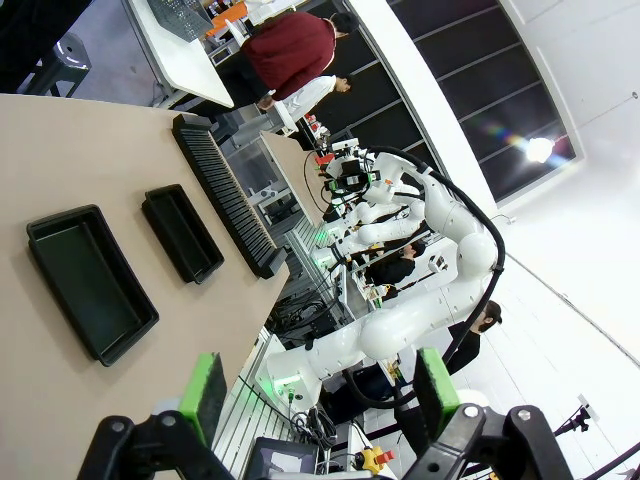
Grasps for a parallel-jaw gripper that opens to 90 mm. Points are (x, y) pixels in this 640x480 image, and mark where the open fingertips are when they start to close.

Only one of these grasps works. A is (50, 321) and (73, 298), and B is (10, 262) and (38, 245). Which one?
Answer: A

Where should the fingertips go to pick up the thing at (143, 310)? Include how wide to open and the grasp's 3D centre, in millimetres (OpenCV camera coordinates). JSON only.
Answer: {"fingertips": [[45, 313], [73, 295]], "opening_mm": 55, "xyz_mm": [-303, 68, 340]}

